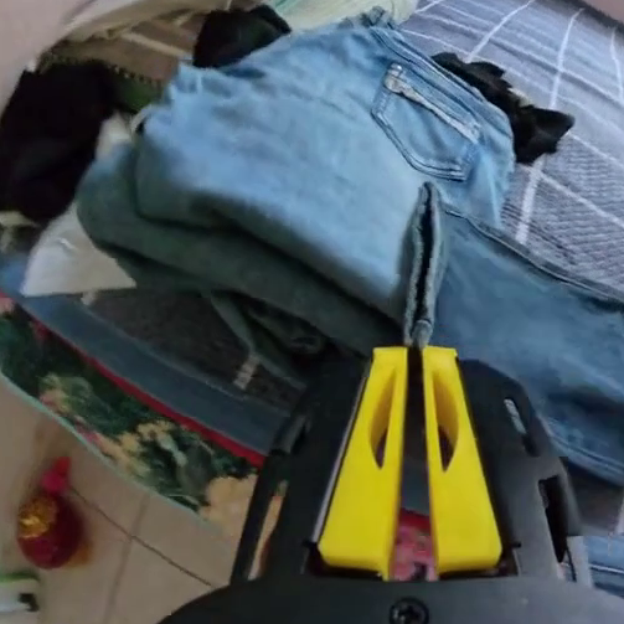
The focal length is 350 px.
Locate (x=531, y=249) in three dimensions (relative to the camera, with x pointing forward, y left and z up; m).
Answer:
(0.387, -0.278, 0.088)

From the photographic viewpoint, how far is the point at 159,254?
0.234m

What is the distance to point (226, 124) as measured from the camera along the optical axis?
0.785ft

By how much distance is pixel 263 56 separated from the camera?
321mm

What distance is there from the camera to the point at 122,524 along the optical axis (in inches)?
32.23

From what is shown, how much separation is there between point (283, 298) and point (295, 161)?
0.099 meters

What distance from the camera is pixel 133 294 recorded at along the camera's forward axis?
0.380m

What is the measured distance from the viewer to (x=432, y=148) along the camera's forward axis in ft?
1.244

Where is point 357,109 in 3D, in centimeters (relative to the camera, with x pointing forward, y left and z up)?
(34.5, -3.7, 21.9)

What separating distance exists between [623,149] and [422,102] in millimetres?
545

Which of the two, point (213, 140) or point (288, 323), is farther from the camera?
point (288, 323)

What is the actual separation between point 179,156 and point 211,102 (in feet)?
0.231

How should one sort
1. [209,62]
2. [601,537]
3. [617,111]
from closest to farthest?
1. [601,537]
2. [209,62]
3. [617,111]

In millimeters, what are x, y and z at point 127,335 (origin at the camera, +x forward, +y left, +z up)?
(356, 199, -20)

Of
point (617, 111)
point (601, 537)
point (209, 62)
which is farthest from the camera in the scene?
point (617, 111)

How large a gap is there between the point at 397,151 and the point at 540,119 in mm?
370

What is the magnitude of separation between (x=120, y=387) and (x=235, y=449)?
14.1 cm

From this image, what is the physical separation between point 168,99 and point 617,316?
1.729 feet

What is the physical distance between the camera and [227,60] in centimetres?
32.7

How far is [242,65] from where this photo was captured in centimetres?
27.3

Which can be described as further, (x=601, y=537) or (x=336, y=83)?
(x=336, y=83)

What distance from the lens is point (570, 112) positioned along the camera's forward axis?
557 millimetres

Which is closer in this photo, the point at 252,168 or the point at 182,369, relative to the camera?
the point at 252,168
